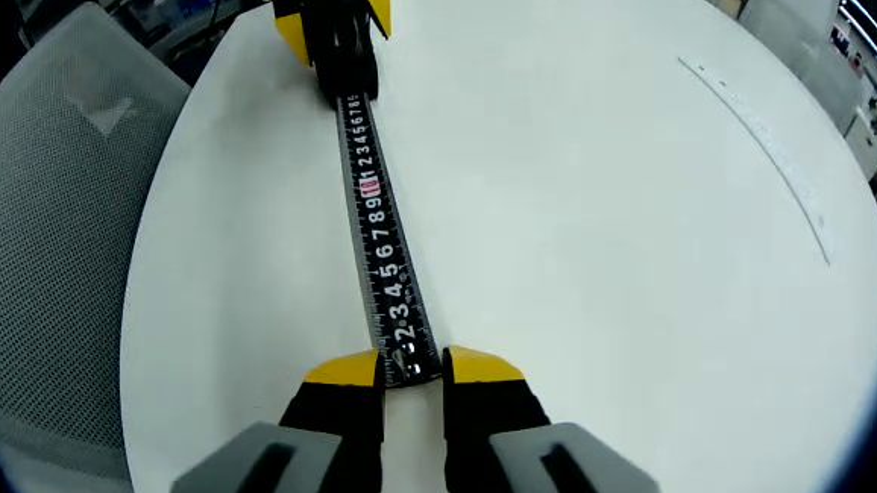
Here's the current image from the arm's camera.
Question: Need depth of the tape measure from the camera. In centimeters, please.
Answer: 13.6 cm

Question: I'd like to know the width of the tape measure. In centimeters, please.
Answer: 2.4 cm

